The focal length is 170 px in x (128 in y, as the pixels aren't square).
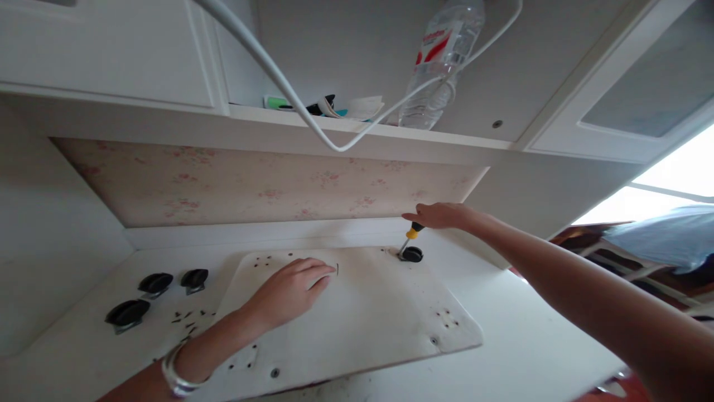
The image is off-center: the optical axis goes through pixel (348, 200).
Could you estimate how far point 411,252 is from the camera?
1.514 ft

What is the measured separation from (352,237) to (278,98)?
55.7 centimetres

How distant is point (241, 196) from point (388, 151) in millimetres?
494

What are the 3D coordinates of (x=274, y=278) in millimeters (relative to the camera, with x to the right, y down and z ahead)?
(-114, 161, 267)

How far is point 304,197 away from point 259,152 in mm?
219

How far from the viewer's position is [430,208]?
1.170 feet

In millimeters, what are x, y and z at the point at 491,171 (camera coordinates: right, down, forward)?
(574, -149, 687)

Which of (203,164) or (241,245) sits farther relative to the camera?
(241,245)

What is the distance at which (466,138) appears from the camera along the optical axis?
240mm

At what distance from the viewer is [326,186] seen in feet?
1.88

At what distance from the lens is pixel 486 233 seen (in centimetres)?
24.0

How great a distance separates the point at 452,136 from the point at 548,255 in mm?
215

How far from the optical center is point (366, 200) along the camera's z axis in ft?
2.17

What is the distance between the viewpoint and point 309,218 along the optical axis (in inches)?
25.74

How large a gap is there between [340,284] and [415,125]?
0.46m

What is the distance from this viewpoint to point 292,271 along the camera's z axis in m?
0.27

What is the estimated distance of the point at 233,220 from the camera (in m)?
0.60

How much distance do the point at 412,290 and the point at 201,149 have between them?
0.68 meters

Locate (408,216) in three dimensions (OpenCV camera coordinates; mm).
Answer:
(138, 49, 391)
